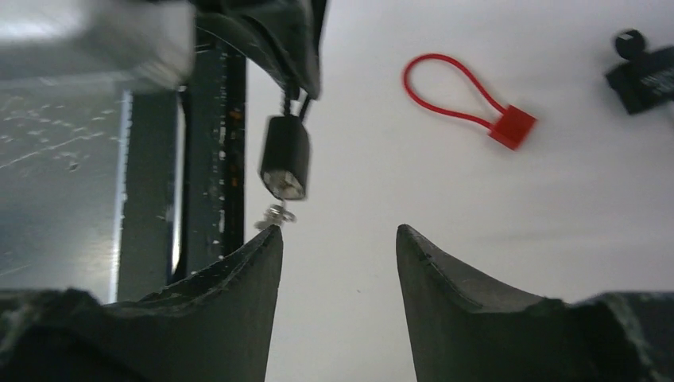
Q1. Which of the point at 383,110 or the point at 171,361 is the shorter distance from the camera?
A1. point at 171,361

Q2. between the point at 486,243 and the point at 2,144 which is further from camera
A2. point at 2,144

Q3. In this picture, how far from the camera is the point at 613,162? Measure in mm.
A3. 319

